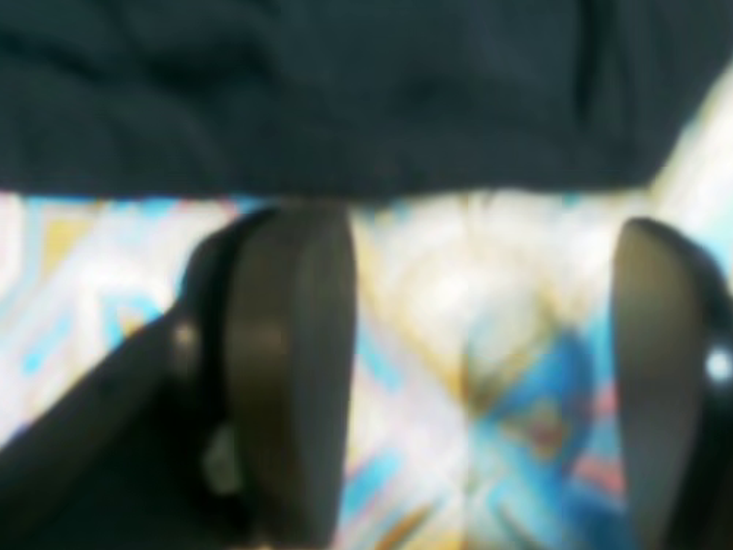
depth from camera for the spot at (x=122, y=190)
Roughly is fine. 196mm
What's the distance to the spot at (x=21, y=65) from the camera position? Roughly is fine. 206mm
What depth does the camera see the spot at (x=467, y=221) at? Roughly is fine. 172mm
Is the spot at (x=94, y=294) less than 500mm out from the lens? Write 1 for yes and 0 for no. 1
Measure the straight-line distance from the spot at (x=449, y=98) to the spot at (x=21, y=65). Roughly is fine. 105mm
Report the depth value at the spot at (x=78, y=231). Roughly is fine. 199mm
